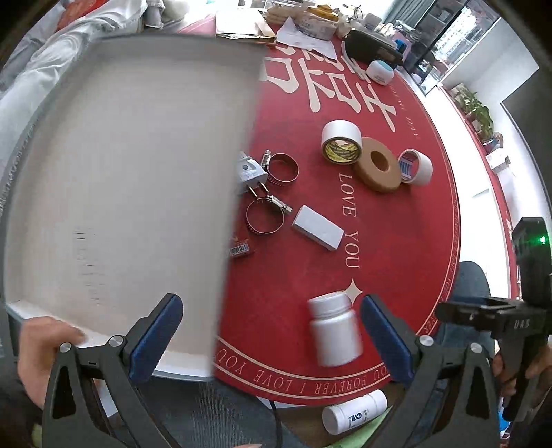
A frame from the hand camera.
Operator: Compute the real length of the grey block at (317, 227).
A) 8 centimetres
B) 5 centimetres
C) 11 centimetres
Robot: B) 5 centimetres
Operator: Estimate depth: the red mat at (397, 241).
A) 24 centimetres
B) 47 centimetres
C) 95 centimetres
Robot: A) 24 centimetres
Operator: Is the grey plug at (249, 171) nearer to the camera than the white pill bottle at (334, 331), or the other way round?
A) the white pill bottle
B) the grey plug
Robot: A) the white pill bottle
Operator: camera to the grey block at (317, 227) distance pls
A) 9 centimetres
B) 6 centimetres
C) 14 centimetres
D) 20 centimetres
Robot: D) 20 centimetres
